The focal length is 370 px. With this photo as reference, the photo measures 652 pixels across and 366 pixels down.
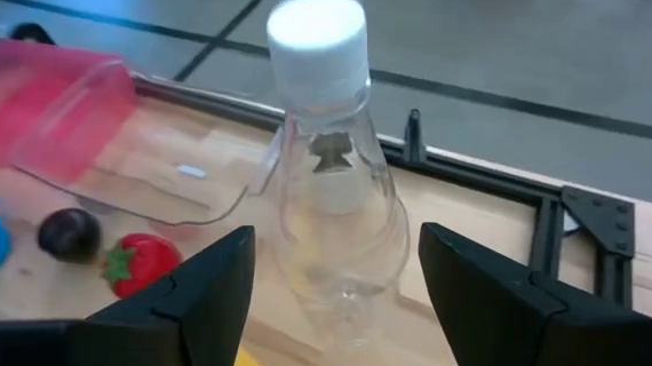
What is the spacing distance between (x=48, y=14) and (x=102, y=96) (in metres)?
2.916

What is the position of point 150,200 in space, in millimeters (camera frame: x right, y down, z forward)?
(-210, 21, 435)

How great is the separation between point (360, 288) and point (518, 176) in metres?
0.270

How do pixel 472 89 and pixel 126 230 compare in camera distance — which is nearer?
pixel 126 230

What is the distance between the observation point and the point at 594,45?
72.69 inches

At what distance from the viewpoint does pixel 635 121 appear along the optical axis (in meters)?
1.556

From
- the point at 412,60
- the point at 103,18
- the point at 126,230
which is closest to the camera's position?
the point at 126,230

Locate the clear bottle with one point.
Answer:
[330,196]

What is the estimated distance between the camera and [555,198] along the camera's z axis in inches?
14.86

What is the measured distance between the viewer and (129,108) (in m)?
0.518

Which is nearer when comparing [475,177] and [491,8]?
[475,177]

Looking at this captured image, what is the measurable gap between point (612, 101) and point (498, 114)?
488mm

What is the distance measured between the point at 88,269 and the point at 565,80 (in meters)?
1.974

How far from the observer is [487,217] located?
390 mm

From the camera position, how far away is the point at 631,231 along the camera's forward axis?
1.142 ft

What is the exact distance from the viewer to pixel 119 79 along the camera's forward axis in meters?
0.483

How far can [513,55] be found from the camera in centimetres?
184.9

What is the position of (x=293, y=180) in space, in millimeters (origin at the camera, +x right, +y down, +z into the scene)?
(-14, -1, 158)
